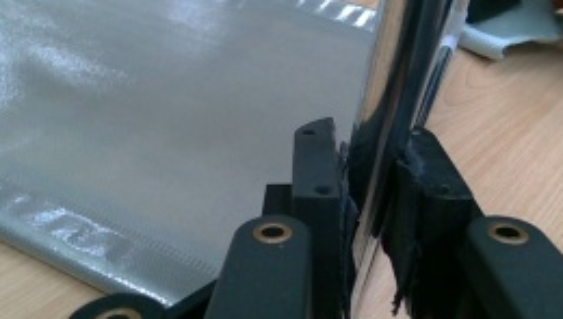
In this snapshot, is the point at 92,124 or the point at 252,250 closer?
the point at 252,250

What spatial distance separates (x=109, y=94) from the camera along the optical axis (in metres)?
0.255

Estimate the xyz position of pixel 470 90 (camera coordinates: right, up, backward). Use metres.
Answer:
(0.121, 0.044, -0.291)

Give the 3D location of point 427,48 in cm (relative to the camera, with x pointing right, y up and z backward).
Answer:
(2.5, 1.9, -7.7)

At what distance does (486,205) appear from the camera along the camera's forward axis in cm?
21.8

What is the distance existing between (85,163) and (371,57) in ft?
0.561

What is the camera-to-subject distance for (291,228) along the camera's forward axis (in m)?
0.076

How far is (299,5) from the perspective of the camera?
14.05 inches

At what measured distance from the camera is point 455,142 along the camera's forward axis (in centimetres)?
25.1

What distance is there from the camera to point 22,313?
16.4 cm

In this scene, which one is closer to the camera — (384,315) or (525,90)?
(384,315)

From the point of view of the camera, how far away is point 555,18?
32.0 centimetres

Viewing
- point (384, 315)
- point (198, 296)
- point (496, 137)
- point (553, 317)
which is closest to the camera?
point (553, 317)

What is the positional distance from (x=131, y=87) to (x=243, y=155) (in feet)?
0.262

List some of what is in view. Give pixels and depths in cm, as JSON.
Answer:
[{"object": "shiny upright post", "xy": [419, 24], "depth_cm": 7.4}]

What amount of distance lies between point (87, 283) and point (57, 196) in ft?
0.153

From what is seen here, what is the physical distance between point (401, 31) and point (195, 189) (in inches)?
5.95

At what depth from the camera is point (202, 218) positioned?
0.200 metres
